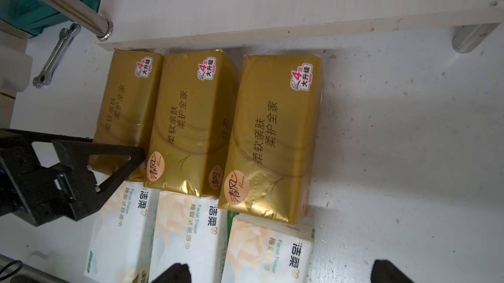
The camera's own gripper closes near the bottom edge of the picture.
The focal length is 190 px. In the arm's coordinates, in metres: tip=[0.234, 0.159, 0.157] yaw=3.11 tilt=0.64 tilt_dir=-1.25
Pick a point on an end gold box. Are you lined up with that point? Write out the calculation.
End gold box: pixel (276, 114)
Where the gripper would land, going straight down: (303, 232)
Error right in the picture ≈ -0.019 m
Error up in the picture ≈ 0.108 m
Picture right, in the arm's axes = (cos(yaw), sin(yaw)) = (cos(3.11), sin(3.11)) = (-1.000, 0.032)
Picture up, in the arm's axes = (-sin(yaw), cos(yaw)) = (-0.032, -1.000)
Move = error right × picture right + error up × picture up = -0.019 × (-1.000, 0.032) + 0.108 × (-0.032, -1.000) = (0.016, -0.109) m
Goal = tip + move = (0.234, 0.159) + (0.016, -0.109) = (0.250, 0.050) m
Length of the move = √(0.016² + (-0.109)²) = 0.110 m
Lined up (within 0.02 m)? 0.110 ≥ 0.02, so no
